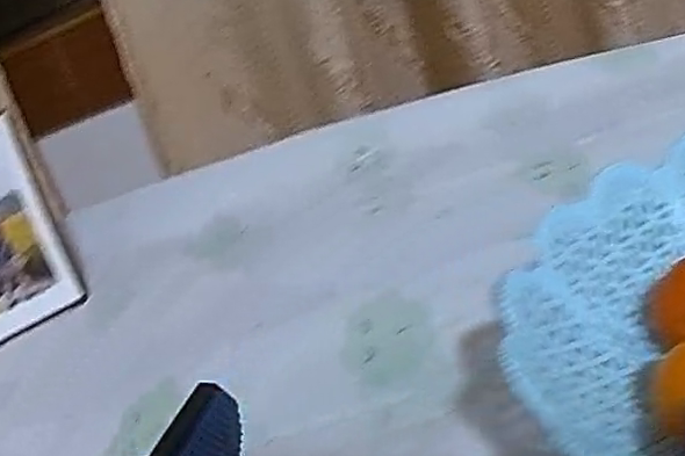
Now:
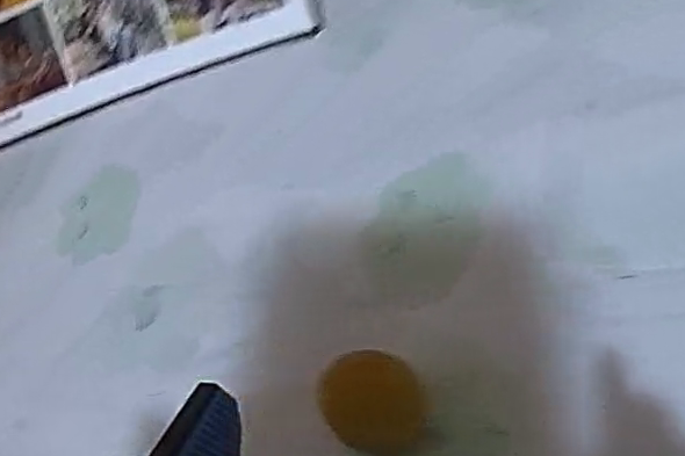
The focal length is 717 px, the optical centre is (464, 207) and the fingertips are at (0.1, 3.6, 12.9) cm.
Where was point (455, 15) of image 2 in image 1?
[181, 268]
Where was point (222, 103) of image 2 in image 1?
[19, 366]
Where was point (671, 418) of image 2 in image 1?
out of view
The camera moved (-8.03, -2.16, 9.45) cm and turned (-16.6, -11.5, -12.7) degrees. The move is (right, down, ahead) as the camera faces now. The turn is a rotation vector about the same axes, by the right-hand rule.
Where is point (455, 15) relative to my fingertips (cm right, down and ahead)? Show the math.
Same point in image 1: (181, 268)
Lens distortion: too large to triangulate
Depth ≈ 36.1 cm
Right of the camera ≈ -0.5 cm
Down from the camera ≈ -9.9 cm
From the fingertips = (right, down, depth) - fingertips = (-0.5, -9.9, 36.1) - (0.1, 3.6, 12.9) = (-0.6, -13.5, 23.2) cm
Would the fingertips close on that exact spot? no
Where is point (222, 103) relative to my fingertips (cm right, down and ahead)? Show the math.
Same point in image 1: (19, 366)
Lens distortion: too large to triangulate
Depth ≈ 33.8 cm
Right of the camera ≈ -12.0 cm
Down from the camera ≈ -5.1 cm
From the fingertips = (right, down, depth) - fingertips = (-12.0, -5.1, 33.8) - (0.1, 3.6, 12.9) = (-12.1, -8.7, 20.9) cm
Would the fingertips close on that exact spot? no
